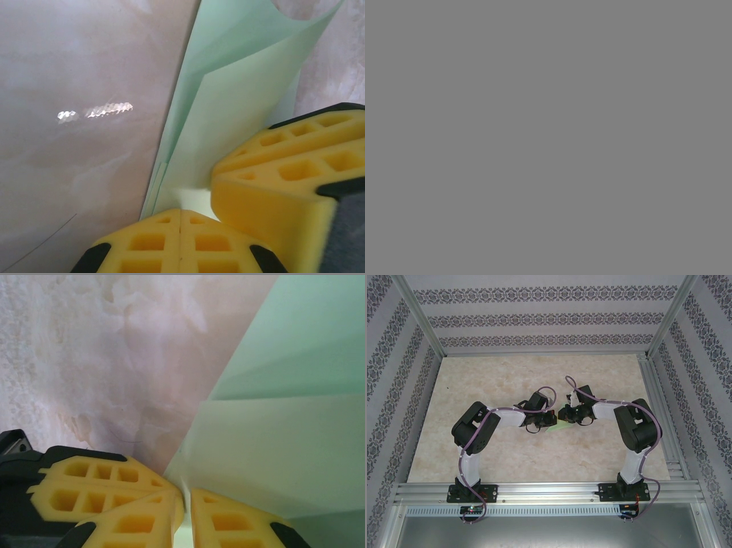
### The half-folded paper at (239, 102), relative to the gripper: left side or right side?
Right, that's it.

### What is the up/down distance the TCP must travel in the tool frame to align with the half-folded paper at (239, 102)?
It's 4.1 cm up.

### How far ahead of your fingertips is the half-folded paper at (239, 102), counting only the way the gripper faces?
That'd be 3.3 cm.

